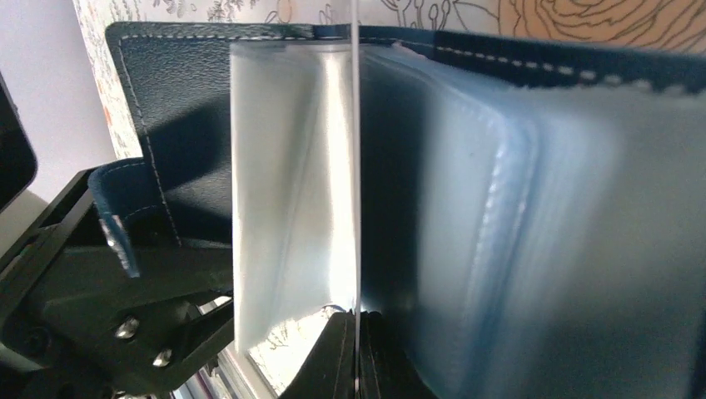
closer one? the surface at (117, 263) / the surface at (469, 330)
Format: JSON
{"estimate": "surface at (469, 330)"}
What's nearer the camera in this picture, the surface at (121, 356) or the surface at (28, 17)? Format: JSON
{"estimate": "surface at (121, 356)"}
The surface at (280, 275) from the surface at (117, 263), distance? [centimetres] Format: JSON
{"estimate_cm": 5.1}
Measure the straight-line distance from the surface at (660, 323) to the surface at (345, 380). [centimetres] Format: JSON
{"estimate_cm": 5.0}
